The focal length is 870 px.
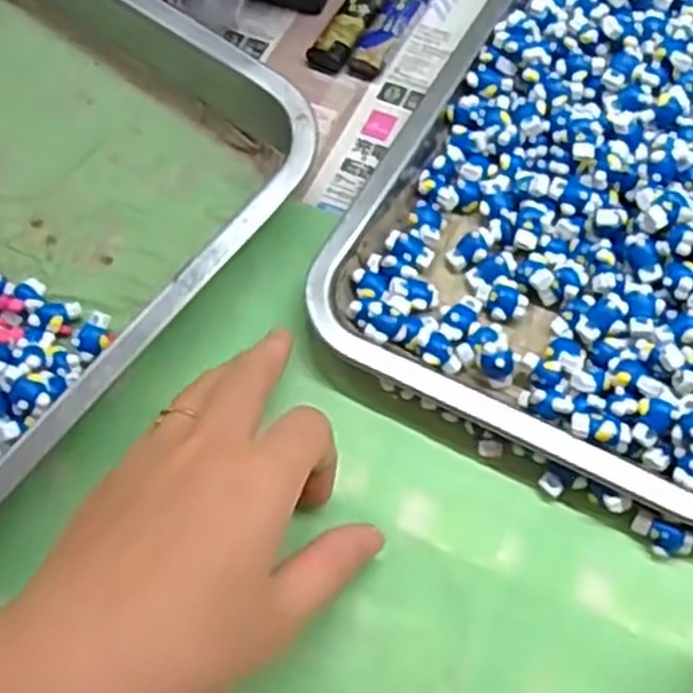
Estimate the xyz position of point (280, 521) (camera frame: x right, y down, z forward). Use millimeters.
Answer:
(-20, 55, 281)

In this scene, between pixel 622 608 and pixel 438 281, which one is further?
pixel 438 281

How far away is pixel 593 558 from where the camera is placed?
0.333 meters

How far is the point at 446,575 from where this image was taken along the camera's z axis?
0.331 metres

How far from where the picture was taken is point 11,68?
0.447 metres

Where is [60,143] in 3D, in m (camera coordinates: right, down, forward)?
(-0.141, -0.101, 0.436)

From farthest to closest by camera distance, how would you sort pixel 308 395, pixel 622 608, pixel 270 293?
pixel 270 293 → pixel 308 395 → pixel 622 608

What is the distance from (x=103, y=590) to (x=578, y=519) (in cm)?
18.1

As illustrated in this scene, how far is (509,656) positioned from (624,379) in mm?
112

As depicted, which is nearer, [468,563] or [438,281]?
[468,563]

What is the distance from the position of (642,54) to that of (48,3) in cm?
29.8

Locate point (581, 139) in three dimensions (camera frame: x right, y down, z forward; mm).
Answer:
(106, -93, 385)

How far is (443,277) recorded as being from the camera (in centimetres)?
39.1

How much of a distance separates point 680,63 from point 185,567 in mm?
309

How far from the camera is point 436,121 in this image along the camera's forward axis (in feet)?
1.363

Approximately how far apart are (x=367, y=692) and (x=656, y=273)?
0.202 metres

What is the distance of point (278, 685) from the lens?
316 millimetres

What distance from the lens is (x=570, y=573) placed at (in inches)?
13.02

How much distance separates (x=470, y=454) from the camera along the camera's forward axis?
35.5 centimetres

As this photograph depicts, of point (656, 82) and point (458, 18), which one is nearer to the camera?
point (656, 82)

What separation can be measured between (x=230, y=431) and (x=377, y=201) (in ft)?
0.467

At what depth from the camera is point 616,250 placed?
373 mm

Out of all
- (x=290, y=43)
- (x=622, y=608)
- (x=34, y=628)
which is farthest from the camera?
(x=290, y=43)
